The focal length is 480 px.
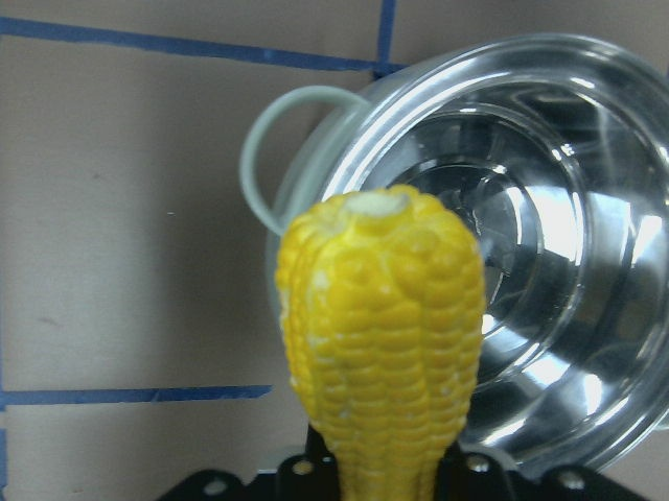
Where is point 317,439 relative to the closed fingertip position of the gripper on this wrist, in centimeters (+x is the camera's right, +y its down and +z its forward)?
(-1.8, -0.8, -3.2)

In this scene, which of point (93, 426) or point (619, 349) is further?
point (93, 426)

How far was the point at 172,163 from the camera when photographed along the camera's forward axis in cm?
32.7

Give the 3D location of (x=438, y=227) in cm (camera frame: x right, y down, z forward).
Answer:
(2.3, -0.6, 11.2)

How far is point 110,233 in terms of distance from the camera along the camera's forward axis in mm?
328

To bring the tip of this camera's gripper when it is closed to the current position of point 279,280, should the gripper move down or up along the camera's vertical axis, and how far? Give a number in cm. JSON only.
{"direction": "up", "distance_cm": 5.0}

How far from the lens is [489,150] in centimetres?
32.5

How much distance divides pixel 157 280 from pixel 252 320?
0.240 ft

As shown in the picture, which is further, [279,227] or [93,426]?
[93,426]

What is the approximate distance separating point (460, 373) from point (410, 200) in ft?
0.146

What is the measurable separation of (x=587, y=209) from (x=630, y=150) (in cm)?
5.7

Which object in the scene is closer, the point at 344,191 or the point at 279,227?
the point at 344,191

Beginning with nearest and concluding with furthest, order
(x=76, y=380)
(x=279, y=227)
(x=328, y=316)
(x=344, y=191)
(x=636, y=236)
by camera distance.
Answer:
(x=328, y=316) → (x=344, y=191) → (x=279, y=227) → (x=636, y=236) → (x=76, y=380)

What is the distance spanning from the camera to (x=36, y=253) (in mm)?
321

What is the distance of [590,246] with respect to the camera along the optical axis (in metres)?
0.323

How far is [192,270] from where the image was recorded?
0.343m

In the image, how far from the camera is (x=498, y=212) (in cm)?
34.4

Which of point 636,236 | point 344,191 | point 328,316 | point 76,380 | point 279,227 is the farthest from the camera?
point 76,380

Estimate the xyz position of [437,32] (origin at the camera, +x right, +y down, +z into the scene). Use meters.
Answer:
(0.072, -0.158, 0.347)

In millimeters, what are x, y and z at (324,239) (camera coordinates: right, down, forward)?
(-3, -3, 113)

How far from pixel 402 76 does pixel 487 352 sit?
8.34 inches

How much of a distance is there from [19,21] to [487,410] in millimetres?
384

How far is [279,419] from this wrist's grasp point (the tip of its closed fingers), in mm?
235

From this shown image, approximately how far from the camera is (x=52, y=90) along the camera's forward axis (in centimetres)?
30.6

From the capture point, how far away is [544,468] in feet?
0.896

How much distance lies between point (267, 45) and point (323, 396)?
27.5cm

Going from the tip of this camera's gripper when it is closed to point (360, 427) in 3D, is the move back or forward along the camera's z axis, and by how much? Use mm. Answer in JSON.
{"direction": "back", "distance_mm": 39}
